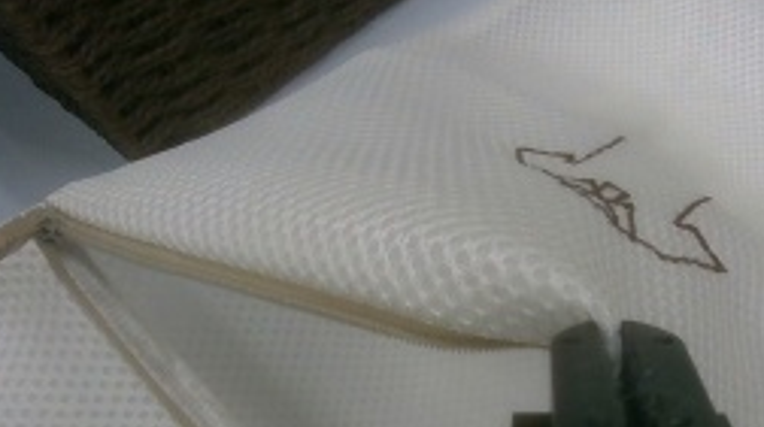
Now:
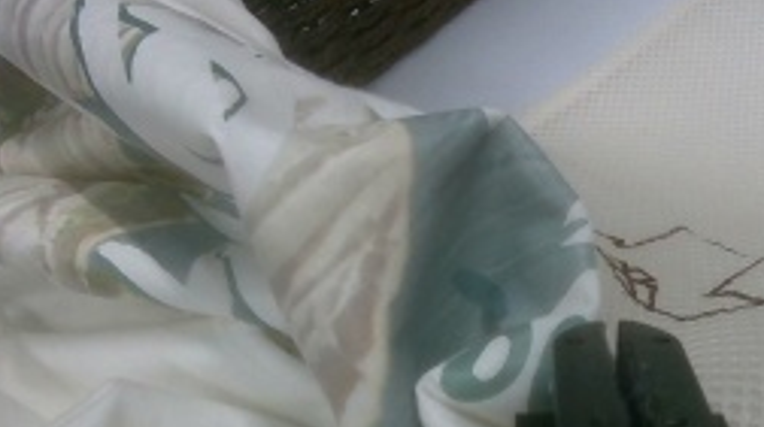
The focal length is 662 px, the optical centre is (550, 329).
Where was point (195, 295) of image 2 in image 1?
moved
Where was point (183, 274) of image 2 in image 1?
moved
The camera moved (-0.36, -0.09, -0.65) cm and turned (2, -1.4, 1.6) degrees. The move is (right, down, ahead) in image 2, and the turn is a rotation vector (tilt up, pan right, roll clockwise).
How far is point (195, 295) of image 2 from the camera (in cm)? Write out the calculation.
In image 1: it moved, so can't triangulate
Depth ≈ 17.2 cm
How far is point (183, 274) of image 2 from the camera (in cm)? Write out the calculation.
In image 1: it moved, so can't triangulate
Depth ≈ 17.0 cm
